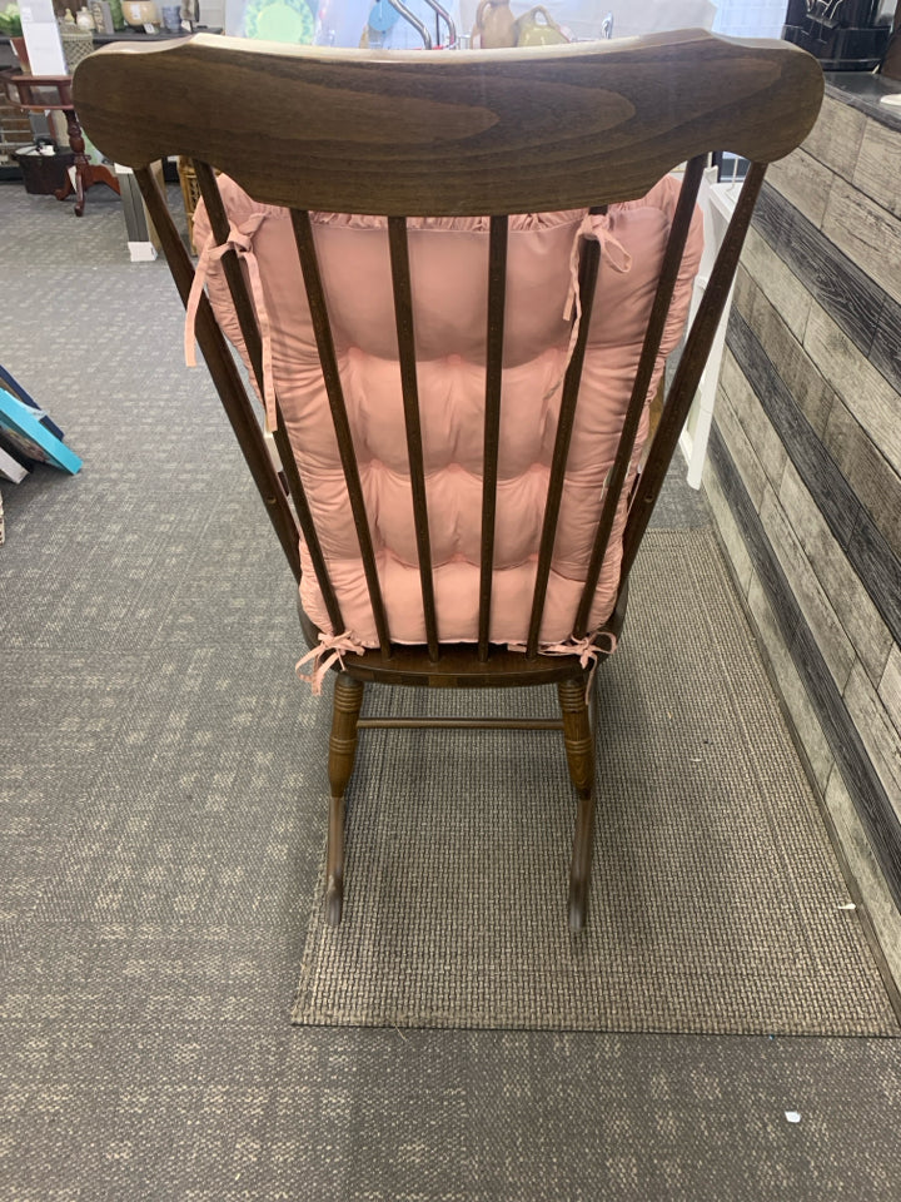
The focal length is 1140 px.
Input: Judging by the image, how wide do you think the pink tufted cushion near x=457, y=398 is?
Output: 0.442 m
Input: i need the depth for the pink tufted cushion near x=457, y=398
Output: 1.213 m
